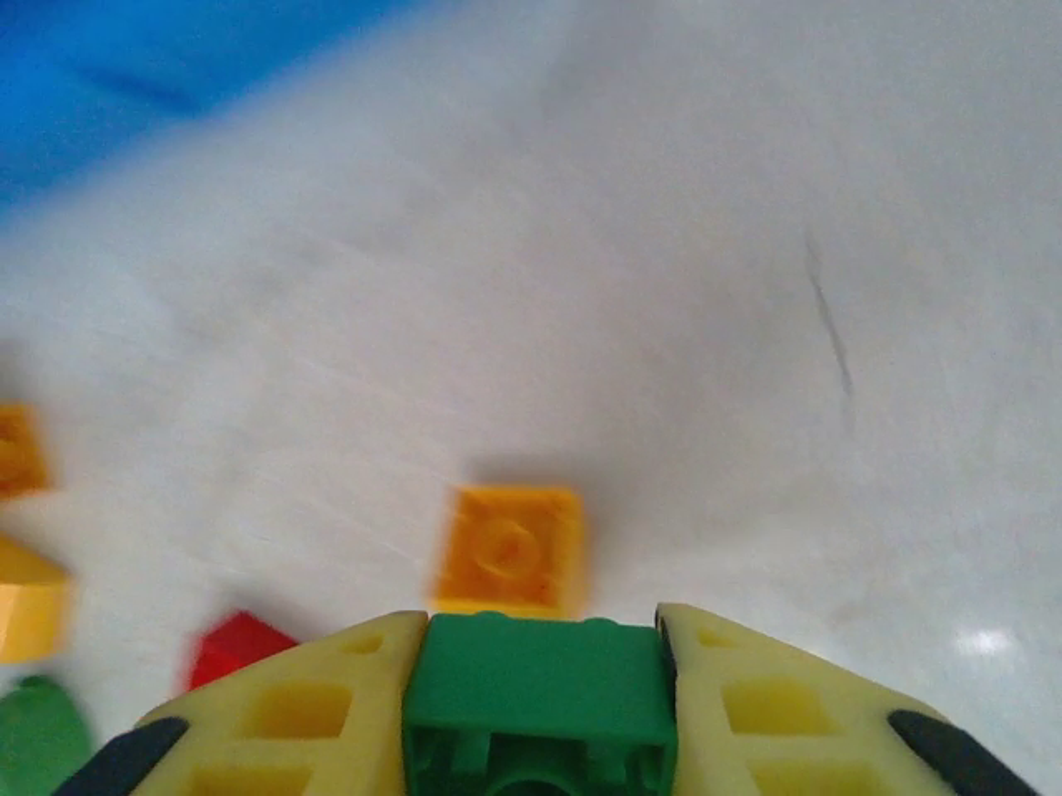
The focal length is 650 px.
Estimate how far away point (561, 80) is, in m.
0.154
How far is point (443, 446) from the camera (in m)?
0.176
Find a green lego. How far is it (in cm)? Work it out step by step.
Location: (540, 687)
Endpoints: (405, 704), (672, 704)
Apparent size = 672 − 405 = 267 px
Physical size ≈ 2.7 cm
Depth = focal length × physical size ÷ apparent size = 650 × 2.7 ÷ 267 = 6.6 cm
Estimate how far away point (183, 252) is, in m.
0.191
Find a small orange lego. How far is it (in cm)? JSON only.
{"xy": [511, 549], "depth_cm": 15.5}
